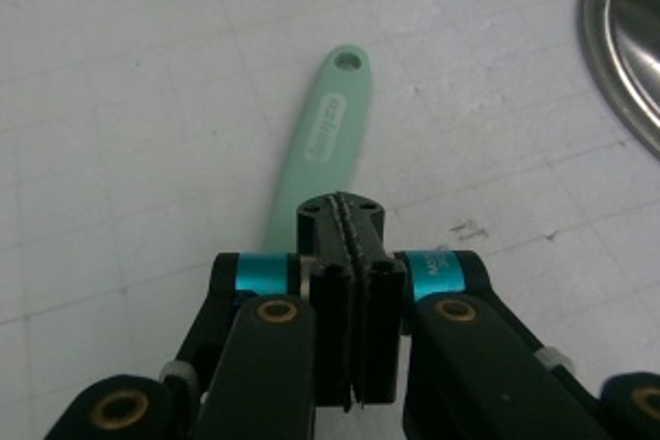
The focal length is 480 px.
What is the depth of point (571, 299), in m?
0.115
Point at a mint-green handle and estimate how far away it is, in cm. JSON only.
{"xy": [323, 149], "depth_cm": 13.2}
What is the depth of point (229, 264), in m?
0.083
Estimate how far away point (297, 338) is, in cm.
6.2
